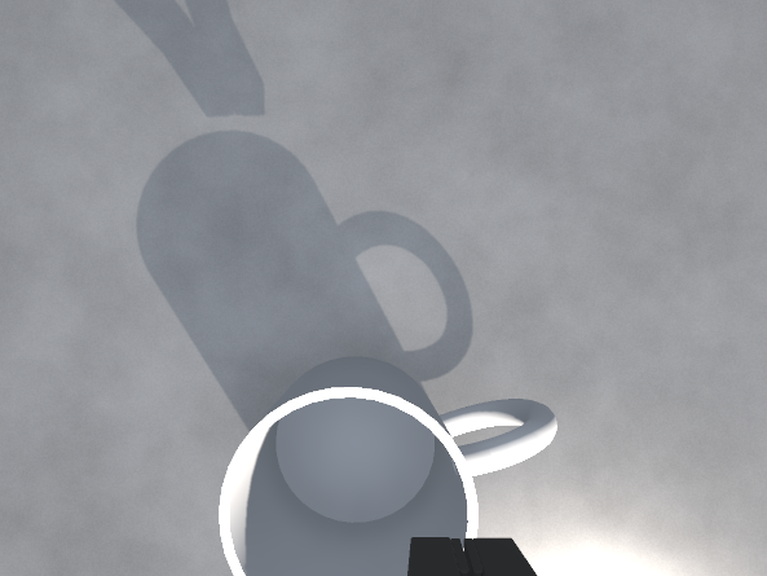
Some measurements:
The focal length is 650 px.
[request] Distance the end effector must still advance to draw level with the mug at (357, 488)?
[reply] 137 millimetres
[request] How big is the gap between the gripper tips and the spot at pixel (704, 198)?
[reply] 215 millimetres
[request] where's the spot at pixel (252, 260) from the tool tip, lateral vertical and depth
[reply] 74 millimetres left, 68 millimetres up and 144 millimetres forward
[request] Relative to my fingertips, how far to the side is the mug at (357, 488)?
[reply] 28 millimetres left
[request] Would the gripper have to move left or right to meet the spot at pixel (744, 449)?
[reply] right
